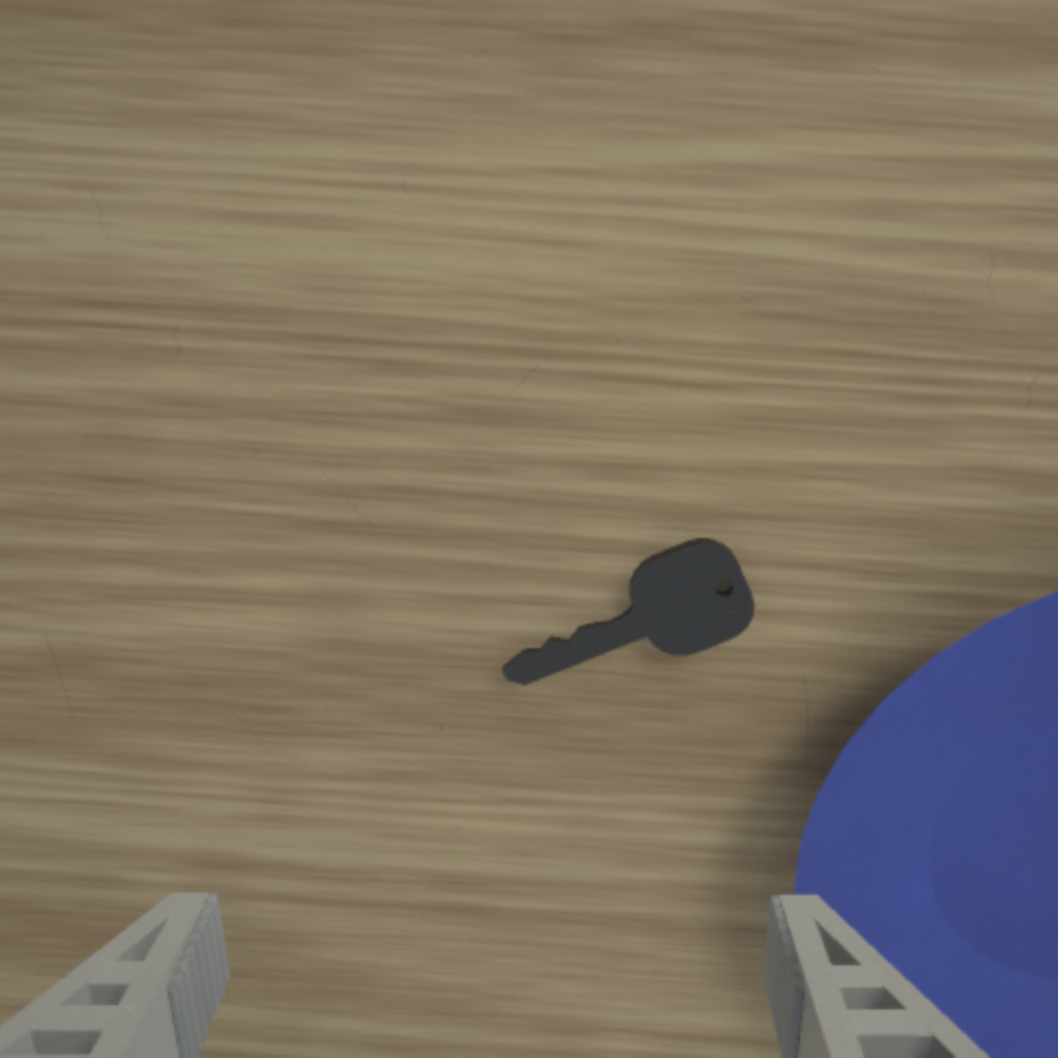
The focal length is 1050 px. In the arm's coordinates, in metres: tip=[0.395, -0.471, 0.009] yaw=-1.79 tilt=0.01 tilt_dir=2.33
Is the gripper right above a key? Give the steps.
Key: at (657, 611)
Where the gripper would land: (523, 614)
Gap right in the image: about 0.029 m
Gap up in the image: about 0.002 m
Image right, in the arm's axes = (cos(yaw), sin(yaw)) = (cos(-1.79), sin(-1.79)) = (-0.217, -0.976)
Image up, in the arm's axes = (-sin(yaw), cos(yaw)) = (0.976, -0.217)
Move = gap right * image right + gap up * image up = 0.029 * (-0.217, -0.976) + 0.002 * (0.976, -0.217) = (-0.004, -0.029) m
Goal = tip + move = (0.395, -0.471) + (-0.004, -0.029) = (0.391, -0.500) m
Distance to move = sqrt((-0.004)^2 + (-0.029)^2) = 0.029 m
Lined up (within 0.02 m)? 0.029 >= 0.02, so no
